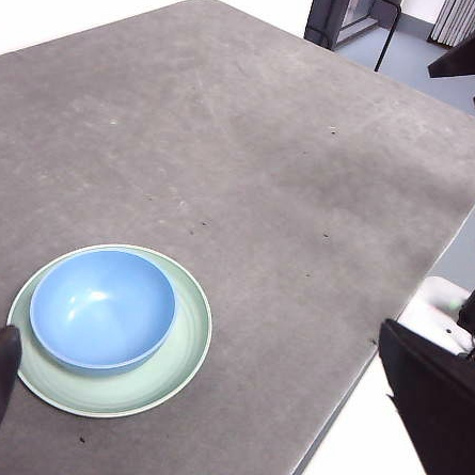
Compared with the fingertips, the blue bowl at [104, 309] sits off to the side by 106 mm to the left.
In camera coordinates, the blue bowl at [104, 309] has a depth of 518 mm.
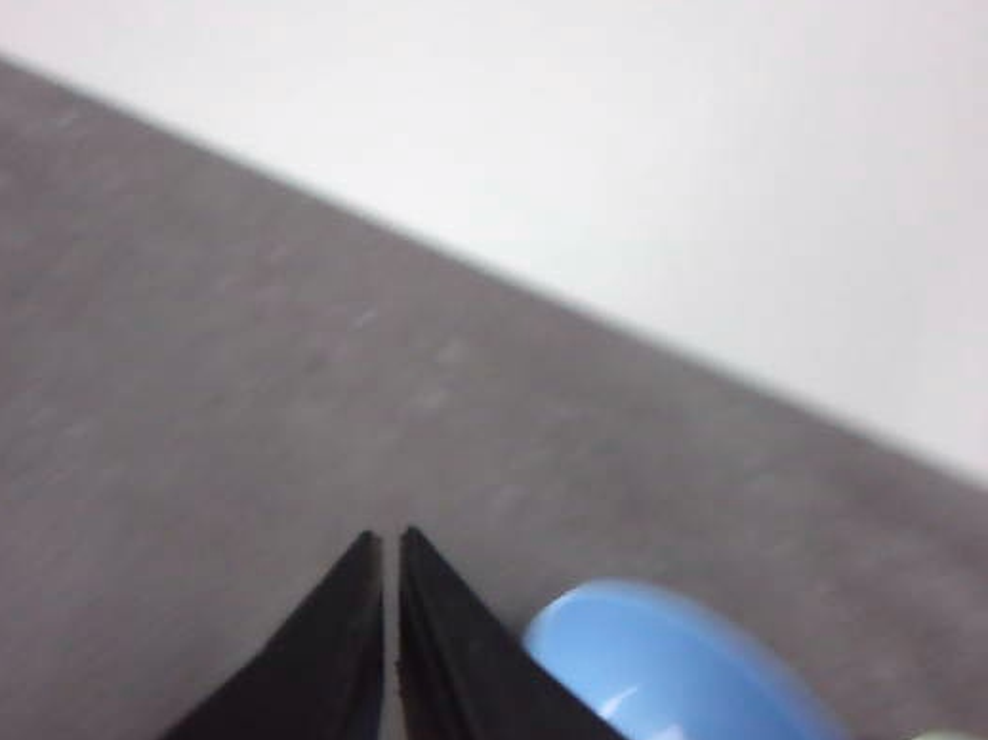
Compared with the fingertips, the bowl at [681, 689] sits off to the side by 113 mm to the right.
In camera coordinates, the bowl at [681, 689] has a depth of 344 mm.
